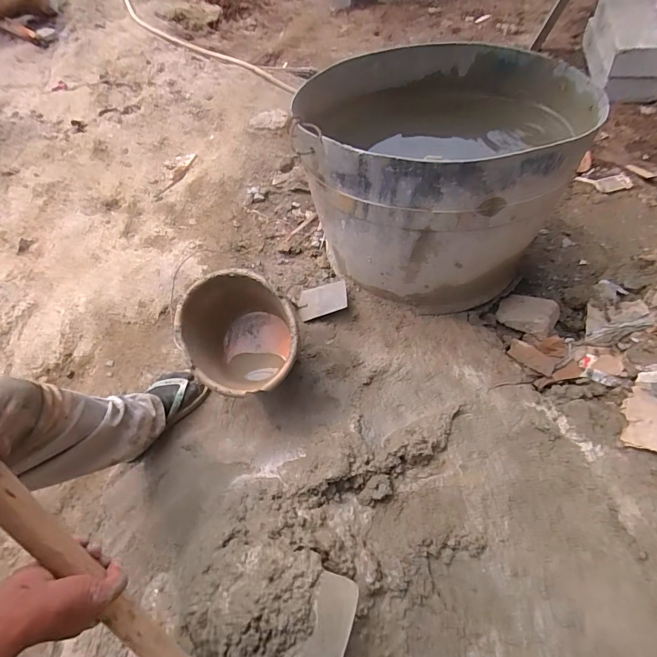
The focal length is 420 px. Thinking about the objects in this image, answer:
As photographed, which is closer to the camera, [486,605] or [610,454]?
[486,605]

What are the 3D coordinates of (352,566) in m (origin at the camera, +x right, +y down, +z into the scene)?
(0.044, 0.448, 0.794)

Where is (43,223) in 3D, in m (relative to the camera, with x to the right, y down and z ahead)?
(-0.874, -0.321, 1.295)

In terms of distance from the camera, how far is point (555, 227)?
4.239 ft

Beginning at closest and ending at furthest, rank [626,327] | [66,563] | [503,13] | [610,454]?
[66,563]
[610,454]
[626,327]
[503,13]

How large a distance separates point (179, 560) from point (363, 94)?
115.8 cm

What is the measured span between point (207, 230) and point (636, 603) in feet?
4.235

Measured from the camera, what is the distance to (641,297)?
3.500ft

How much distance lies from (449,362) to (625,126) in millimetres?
1167

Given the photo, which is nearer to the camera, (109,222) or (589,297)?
(589,297)

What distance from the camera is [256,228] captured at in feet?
4.200

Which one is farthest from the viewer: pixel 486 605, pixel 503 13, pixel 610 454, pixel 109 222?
pixel 503 13

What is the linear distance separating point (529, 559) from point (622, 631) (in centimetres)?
16.1

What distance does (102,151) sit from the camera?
1420mm

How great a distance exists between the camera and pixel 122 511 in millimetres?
927

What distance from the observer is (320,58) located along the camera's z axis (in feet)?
6.516

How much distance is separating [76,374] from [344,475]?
72.9 cm

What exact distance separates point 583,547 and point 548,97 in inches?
37.68

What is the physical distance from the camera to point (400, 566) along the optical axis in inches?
31.98

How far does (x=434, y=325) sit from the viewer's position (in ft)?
3.460

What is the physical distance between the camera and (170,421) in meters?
0.994

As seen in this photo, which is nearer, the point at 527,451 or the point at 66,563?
the point at 66,563

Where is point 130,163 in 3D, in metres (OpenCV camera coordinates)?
(-0.667, -0.557, 1.422)
